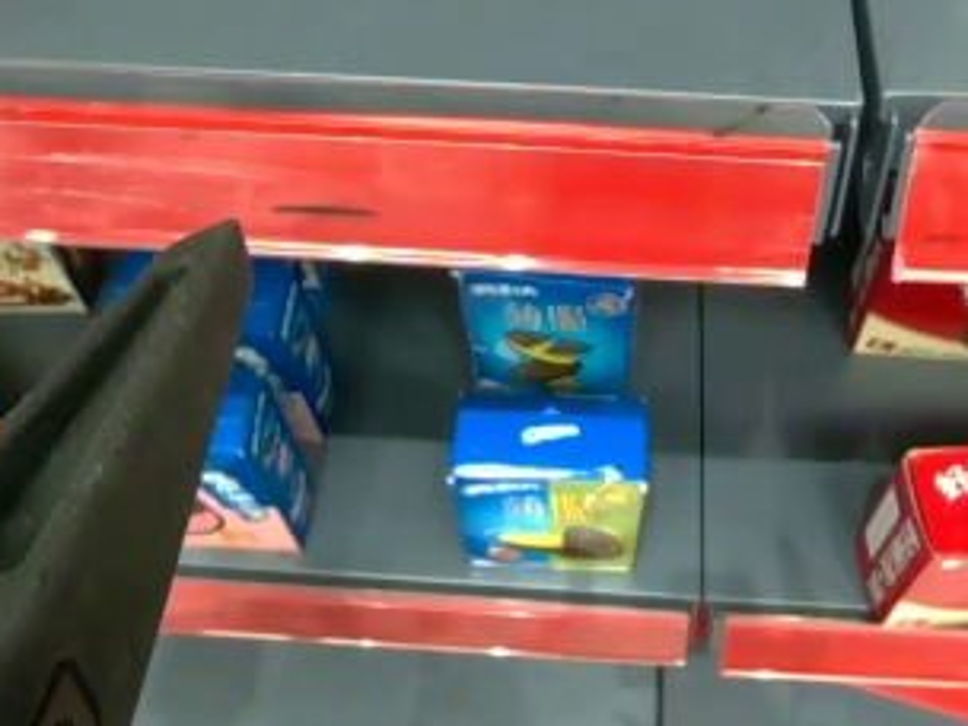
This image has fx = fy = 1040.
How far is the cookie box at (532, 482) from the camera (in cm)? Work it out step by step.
Physical size ≈ 9.7 cm
Opposite edges: (450, 480), (647, 485)
Size in pixels = √((647 − 450)² + (485 − 480)²) = 197 px
Depth = focal length × physical size ÷ size in pixels = 1040 × 9.7 ÷ 197 = 51.2 cm
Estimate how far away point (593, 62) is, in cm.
27.8
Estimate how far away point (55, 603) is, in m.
0.076
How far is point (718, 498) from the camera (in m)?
0.624
